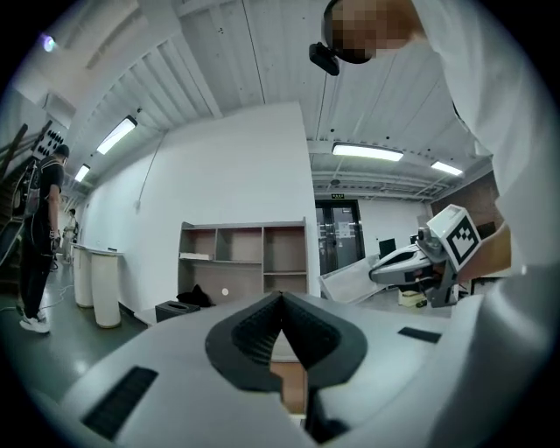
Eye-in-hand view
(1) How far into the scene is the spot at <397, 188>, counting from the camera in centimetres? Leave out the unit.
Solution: 313.3
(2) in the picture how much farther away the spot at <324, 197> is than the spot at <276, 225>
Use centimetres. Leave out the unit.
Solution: 283.5
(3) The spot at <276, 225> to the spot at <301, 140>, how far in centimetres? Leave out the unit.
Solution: 89.5
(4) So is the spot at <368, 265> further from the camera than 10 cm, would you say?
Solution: Yes
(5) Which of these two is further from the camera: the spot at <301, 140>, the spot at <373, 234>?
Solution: spot at <373, 234>
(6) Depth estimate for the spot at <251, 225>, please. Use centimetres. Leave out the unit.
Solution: 82.4
